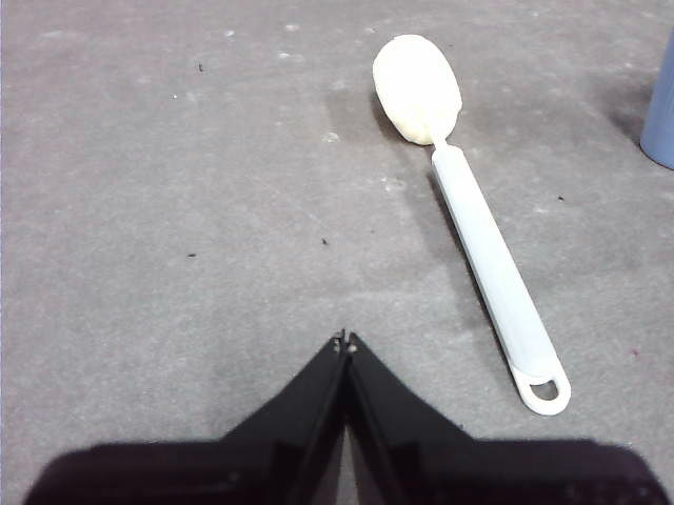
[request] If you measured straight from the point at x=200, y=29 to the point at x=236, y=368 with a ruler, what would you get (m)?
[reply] 0.415 m
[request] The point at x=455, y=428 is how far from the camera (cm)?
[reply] 8.3 cm
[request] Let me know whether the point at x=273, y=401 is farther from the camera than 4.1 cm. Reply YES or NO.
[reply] YES
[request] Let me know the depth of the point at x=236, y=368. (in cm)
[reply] 20.9 cm
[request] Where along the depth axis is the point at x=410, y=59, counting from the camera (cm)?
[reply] 32.1 cm
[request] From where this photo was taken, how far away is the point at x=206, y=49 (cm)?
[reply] 46.1 cm
